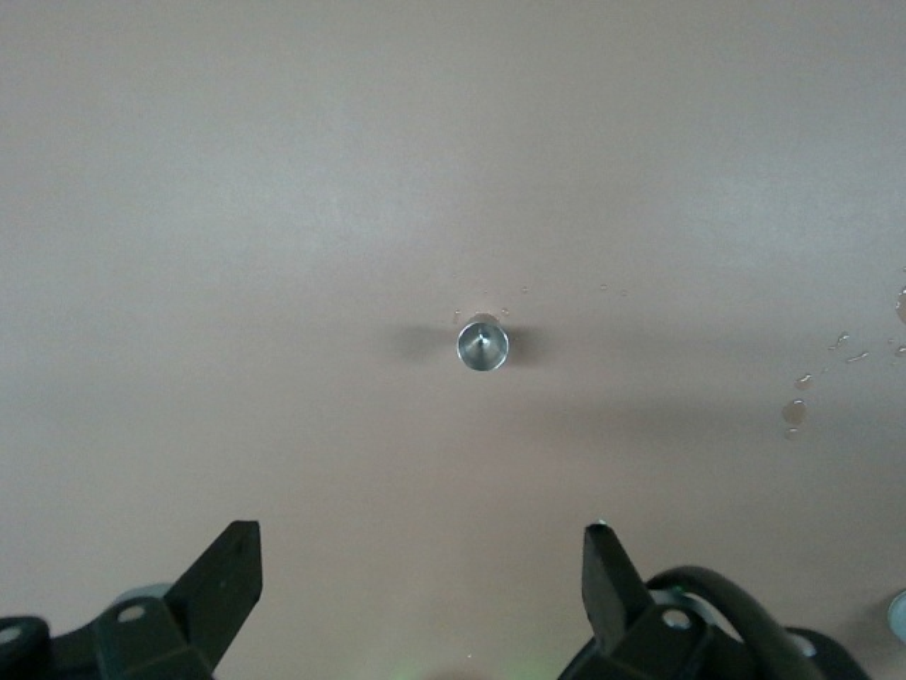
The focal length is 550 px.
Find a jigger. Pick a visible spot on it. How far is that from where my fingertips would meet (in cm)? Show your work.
Where the fingertips would meet: at (422, 553), depth ≈ 16.4 cm
Jigger: at (480, 344), depth ≈ 62.1 cm
Ahead = object depth - fingertip depth = 62.1 - 16.4 = 45.7 cm
Right of the fingertips ≈ 3.7 cm
Down from the fingertips ≈ -6.4 cm
Distance = √(ahead² + right² + down²) = √(45.7² + 3.7² + (-6.4)²) = 46.3 cm
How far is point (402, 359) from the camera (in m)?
0.638
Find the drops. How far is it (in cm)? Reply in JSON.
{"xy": [794, 414], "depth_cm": 62.8}
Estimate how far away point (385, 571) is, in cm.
68.1
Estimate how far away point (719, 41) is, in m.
0.569
